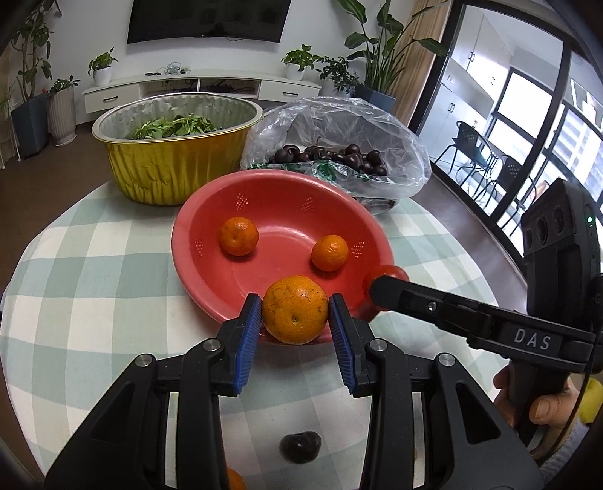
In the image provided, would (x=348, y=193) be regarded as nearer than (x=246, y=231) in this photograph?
No

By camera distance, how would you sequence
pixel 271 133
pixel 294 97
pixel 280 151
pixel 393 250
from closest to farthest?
1. pixel 271 133
2. pixel 393 250
3. pixel 280 151
4. pixel 294 97

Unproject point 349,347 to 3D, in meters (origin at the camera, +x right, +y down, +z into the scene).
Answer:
(0.021, 0.041, 0.081)

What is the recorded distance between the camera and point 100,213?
226mm

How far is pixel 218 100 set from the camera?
34.3cm

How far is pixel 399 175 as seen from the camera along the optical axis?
11.59 inches

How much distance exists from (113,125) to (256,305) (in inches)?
13.98

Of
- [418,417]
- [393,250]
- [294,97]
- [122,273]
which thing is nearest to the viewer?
[418,417]

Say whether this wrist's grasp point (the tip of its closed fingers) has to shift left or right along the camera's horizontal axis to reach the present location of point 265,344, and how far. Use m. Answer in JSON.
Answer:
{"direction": "left", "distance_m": 0.024}

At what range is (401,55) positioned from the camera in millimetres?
1599

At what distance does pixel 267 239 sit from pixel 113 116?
0.309m

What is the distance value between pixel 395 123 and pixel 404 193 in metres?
0.109

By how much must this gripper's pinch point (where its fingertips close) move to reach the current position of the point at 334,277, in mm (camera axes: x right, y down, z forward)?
(42, 3, 110)

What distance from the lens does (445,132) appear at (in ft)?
7.438

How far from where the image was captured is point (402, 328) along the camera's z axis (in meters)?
0.218

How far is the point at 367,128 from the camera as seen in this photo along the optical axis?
0.344 meters

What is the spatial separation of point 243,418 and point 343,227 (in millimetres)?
213

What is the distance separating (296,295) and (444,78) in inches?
120.93

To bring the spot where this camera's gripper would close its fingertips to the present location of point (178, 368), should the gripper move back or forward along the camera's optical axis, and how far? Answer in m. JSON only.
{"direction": "back", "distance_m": 0.062}

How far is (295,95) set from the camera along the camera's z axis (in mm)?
1713

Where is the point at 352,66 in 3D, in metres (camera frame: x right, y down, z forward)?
(0.589, -1.762, 1.793)

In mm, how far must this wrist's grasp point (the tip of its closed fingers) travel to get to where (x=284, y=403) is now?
92

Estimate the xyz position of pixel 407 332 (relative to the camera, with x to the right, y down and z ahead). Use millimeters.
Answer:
(123, 98, 216)

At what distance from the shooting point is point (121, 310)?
16.1 centimetres

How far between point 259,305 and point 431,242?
33.9 cm

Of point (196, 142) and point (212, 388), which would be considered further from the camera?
point (196, 142)
